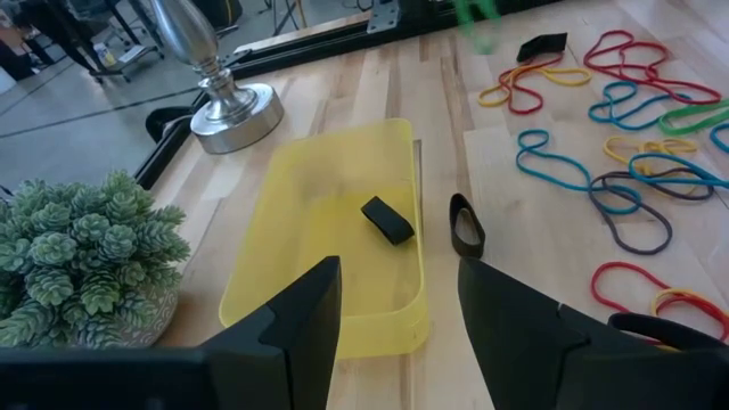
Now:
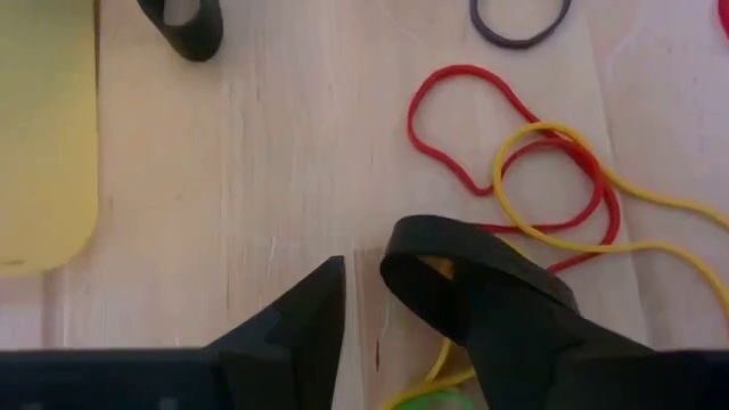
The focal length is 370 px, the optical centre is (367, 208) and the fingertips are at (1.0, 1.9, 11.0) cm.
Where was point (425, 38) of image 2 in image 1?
[591, 250]
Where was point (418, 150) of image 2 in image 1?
[600, 303]
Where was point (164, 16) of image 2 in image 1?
[462, 240]
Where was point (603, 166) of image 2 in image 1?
[724, 312]
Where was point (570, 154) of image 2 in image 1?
[695, 304]
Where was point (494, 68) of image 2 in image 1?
[636, 263]
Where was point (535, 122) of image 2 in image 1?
[668, 288]
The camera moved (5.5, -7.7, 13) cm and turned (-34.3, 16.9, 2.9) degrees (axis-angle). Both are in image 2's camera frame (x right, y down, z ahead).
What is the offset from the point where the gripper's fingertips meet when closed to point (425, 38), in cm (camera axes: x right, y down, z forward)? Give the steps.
Match in image 1: (591, 250)
Lens distortion: small
Corrected for the turn = (591, 250) rotated by (34.3, -16.9, -2.9) degrees = (473, 12)
Disparity in x = 473 - 425 = 48 px
Pixels from centre = 473 - 367 = 106 px
Depth = (focal length * move right - pixels from centre * move ahead) / disparity = (370 * 5.5 - 106 * 13) / 48 = (2035 - 1378) / 48 = 657 / 48 = 13.7 cm
Right of the camera = (x - centre x) * depth / focal length = (425 - 367) * 13.7 / 370 = 2.1 cm
Down from the camera = (y - centre y) * depth / focal length = (38 - 208) * 13.7 / 370 = -6.3 cm
Offset = (right, down, depth) - fingertips = (2.1, -6.3, 13.7) - (1.0, 1.9, 11.0) = (1.1, -8.2, 2.7) cm
Is that point where the fingertips would close? no
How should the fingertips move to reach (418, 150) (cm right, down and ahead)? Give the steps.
Match in image 1: (600, 303)
Lens distortion: small
Corrected for the turn = (600, 303) rotated by (34.3, -16.9, -2.9) degrees = (470, 66)
Disparity in y = 66 - 150 = -84 px
Pixels from centre = 66 - 208 = -142 px
Depth = (focal length * move down - pixels from centre * move ahead) / disparity = (370 * (-7.7) - (-142) * 13) / (-84) = (-2849 - (-1846)) / (-84) = -1003 / (-84) = 11.9 cm
Right of the camera = (x - centre x) * depth / focal length = (418 - 367) * 11.9 / 370 = 1.6 cm
Down from the camera = (y - centre y) * depth / focal length = (150 - 208) * 11.9 / 370 = -1.9 cm
Offset = (right, down, depth) - fingertips = (1.6, -1.9, 11.9) - (1.0, 1.9, 11.0) = (0.6, -3.8, 0.9) cm
Is that point where the fingertips would close? no
